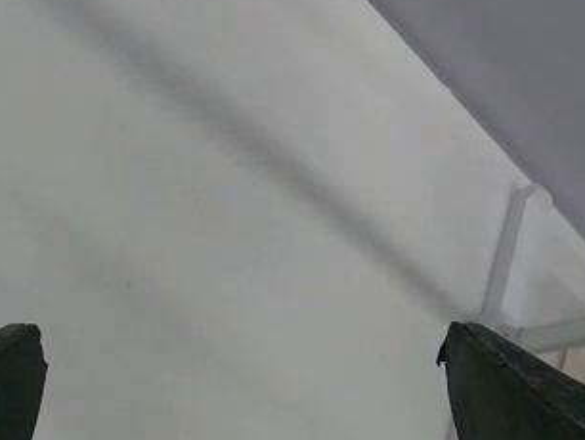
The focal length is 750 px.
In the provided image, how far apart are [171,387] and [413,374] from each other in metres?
0.23

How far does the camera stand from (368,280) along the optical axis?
591 mm

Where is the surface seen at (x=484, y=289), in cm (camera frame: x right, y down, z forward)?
(17.7, 6.5, 69.2)

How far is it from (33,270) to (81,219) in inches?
1.74

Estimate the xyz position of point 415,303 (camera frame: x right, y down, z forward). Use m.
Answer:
(0.102, 0.070, 0.623)

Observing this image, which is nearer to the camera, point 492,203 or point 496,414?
point 496,414

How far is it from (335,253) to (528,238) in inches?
10.03

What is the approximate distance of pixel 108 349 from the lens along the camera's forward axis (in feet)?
1.41

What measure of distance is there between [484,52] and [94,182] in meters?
0.41

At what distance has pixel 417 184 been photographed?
661 mm

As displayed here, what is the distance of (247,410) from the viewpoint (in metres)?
0.49

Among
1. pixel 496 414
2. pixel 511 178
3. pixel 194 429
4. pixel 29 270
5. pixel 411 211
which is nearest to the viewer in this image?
pixel 496 414

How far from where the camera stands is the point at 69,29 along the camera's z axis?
1.537 feet

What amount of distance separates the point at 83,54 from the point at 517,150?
480mm

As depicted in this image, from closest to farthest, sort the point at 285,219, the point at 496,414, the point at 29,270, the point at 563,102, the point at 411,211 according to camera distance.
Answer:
the point at 496,414 < the point at 29,270 < the point at 285,219 < the point at 411,211 < the point at 563,102

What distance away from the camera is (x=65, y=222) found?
1.423 ft

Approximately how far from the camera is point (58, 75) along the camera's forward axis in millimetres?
455

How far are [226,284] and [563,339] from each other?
0.29 m

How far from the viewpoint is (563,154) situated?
767 mm

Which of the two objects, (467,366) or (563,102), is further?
(563,102)

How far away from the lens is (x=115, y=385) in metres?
0.43

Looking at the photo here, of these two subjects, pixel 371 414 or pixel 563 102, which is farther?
pixel 563 102

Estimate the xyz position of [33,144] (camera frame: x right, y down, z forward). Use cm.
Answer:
(-15.1, -4.4, 43.3)
